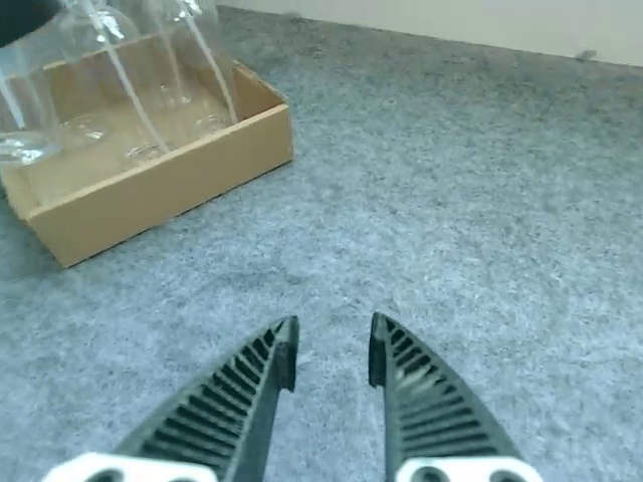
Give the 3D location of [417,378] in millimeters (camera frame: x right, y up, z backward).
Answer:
(19, -30, -101)

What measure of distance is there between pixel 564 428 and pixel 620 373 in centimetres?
4.0

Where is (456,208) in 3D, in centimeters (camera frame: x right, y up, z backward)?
(7.3, 1.9, -26.6)

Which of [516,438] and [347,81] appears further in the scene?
[347,81]

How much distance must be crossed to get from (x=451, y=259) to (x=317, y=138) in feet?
0.44

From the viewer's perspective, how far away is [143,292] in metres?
0.23

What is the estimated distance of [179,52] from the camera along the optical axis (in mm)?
271

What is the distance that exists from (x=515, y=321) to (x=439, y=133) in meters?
0.15

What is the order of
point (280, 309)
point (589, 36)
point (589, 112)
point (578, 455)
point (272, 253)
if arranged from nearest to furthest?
point (578, 455)
point (280, 309)
point (272, 253)
point (589, 112)
point (589, 36)

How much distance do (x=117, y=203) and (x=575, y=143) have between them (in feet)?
0.93

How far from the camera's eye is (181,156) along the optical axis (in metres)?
0.24

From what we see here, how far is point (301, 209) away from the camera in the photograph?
0.27 m

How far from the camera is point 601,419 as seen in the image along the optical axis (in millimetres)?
184

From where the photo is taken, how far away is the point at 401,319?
0.712 feet

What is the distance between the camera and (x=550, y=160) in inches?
11.49

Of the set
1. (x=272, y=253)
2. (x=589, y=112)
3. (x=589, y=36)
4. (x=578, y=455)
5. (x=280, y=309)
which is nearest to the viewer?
(x=578, y=455)

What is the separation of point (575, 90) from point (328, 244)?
9.28 inches

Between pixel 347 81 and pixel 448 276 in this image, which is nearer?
pixel 448 276

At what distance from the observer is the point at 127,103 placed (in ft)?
1.12

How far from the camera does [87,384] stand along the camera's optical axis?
20.0 centimetres

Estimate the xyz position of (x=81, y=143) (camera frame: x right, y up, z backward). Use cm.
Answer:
(-17.2, 6.8, -31.3)

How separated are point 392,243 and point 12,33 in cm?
18.6

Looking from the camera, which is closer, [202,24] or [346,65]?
[202,24]
